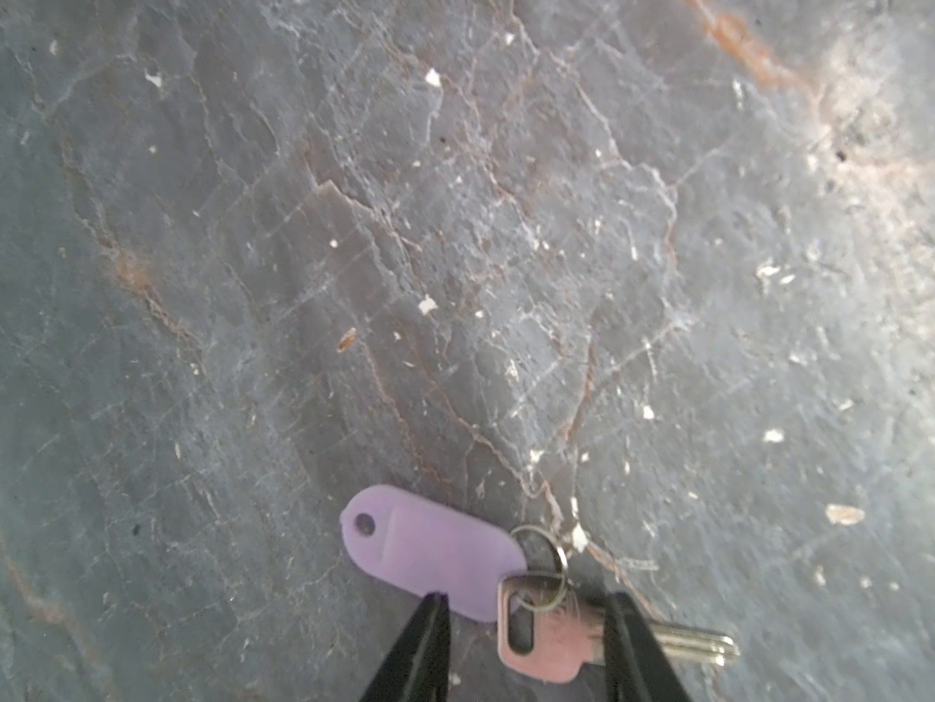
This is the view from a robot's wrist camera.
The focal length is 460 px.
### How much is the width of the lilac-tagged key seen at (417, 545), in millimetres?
about 24 millimetres

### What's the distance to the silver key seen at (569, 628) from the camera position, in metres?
about 0.109 metres

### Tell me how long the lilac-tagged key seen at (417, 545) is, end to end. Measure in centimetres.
about 4.6 centimetres

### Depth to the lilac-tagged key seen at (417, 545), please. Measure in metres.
about 0.119 metres

